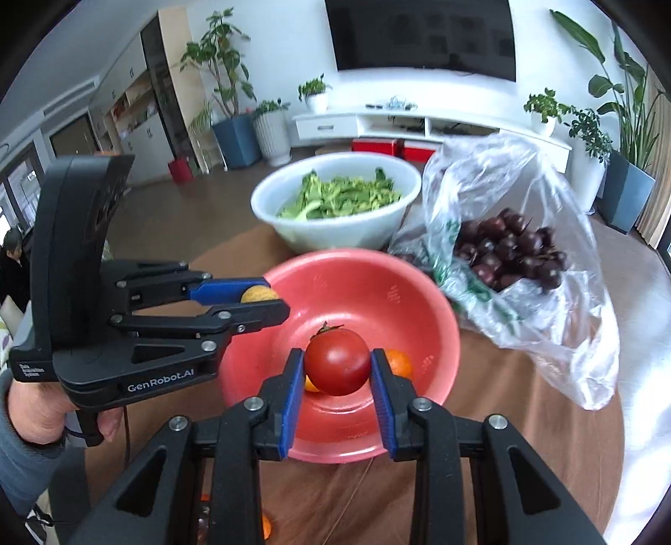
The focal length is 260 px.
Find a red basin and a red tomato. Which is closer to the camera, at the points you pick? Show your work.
Red basin: at (419, 302), depth ≈ 21.6 cm
Red tomato: at (337, 361), depth ≈ 10.5 cm
Comparison: 10.5 < 21.6
Closer: red tomato
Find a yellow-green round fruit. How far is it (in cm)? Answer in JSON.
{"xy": [258, 293], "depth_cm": 16.9}
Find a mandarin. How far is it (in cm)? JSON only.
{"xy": [399, 364], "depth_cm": 19.0}
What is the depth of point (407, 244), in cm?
28.0
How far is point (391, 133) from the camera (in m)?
1.571
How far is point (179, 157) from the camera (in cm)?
234.3
